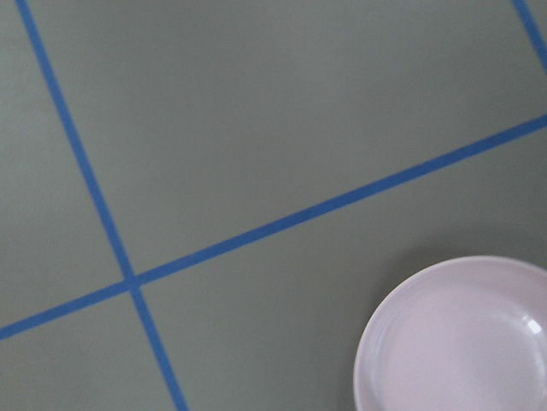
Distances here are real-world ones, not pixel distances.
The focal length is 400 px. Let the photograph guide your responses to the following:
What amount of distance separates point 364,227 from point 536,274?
0.455 feet

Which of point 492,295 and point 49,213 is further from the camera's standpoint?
point 49,213

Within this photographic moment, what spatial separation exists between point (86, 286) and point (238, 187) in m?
0.158

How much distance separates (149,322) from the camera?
1.120ft

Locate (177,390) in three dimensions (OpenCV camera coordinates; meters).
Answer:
(-0.082, 0.155, 0.337)

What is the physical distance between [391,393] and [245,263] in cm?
15.7

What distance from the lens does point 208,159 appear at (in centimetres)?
34.3

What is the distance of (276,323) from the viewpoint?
1.093 feet

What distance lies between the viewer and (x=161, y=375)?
0.339 m

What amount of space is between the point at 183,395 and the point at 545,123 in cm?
37.8

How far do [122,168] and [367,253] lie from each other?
22.3cm

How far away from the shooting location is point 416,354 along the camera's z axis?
318 millimetres

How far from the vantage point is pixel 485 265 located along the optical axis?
0.316 m

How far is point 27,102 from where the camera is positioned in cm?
35.6

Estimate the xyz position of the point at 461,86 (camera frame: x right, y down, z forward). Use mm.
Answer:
(157, -100, 331)

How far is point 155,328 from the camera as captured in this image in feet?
1.118

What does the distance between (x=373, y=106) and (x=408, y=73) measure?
4.1cm

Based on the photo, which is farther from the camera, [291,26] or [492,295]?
[291,26]

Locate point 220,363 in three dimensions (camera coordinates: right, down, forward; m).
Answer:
(-0.045, 0.132, 0.335)

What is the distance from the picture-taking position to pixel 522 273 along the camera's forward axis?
31.5cm
